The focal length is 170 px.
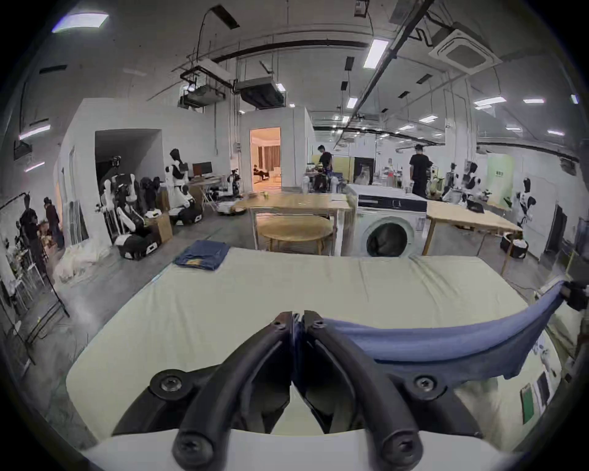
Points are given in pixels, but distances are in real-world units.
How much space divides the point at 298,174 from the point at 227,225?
3.60 meters

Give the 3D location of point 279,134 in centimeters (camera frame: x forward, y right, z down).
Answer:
(547.3, -53.7, -357.5)

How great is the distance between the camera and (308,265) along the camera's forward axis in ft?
2.76

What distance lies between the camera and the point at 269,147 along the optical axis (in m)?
5.90

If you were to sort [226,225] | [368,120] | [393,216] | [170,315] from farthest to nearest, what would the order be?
[368,120], [226,225], [393,216], [170,315]

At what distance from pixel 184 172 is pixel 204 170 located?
1863 mm

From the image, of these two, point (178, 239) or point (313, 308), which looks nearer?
point (313, 308)

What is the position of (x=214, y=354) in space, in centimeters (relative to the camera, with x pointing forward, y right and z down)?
(38.0, -22.4, 33.1)

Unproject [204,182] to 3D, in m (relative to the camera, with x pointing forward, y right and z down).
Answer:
(3.955, -2.319, -1.368)

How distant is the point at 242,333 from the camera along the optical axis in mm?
464

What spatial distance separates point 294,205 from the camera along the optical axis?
129.5cm

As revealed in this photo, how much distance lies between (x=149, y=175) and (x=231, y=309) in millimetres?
5102

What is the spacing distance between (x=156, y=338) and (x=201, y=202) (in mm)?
4093

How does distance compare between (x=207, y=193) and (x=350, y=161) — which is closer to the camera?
(x=207, y=193)

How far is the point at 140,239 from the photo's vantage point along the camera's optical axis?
177.6 cm

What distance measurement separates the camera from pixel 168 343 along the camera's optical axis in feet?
1.23

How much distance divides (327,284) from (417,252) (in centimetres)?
103.5

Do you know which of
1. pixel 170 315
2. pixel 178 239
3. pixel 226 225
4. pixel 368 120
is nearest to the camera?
pixel 170 315

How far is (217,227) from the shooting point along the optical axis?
2994 mm

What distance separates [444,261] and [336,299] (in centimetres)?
75.2

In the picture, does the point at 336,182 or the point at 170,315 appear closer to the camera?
the point at 170,315

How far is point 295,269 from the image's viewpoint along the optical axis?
0.81 m

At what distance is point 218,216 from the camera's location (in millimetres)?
3581
